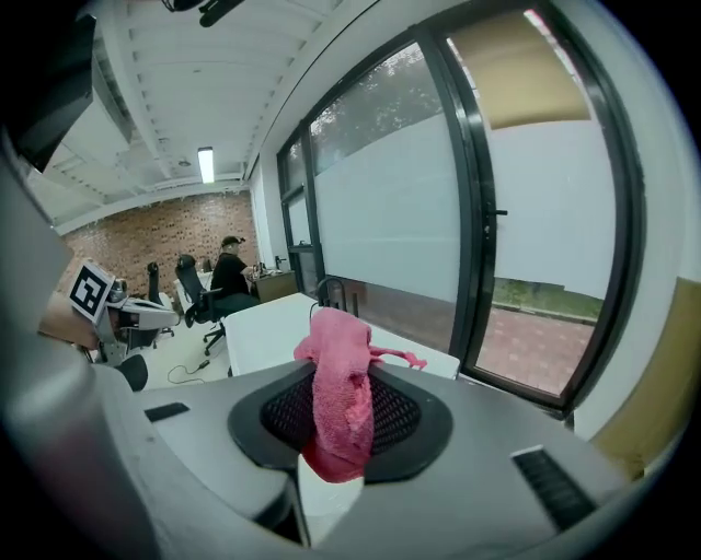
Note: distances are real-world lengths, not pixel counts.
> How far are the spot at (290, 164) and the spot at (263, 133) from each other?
0.56 metres
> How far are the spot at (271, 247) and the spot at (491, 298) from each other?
2.60 metres
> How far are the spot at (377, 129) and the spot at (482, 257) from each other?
1.14 metres
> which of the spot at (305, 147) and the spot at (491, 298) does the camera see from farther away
The spot at (305, 147)
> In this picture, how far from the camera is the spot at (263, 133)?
1.60 metres
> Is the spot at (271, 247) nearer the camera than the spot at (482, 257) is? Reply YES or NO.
NO
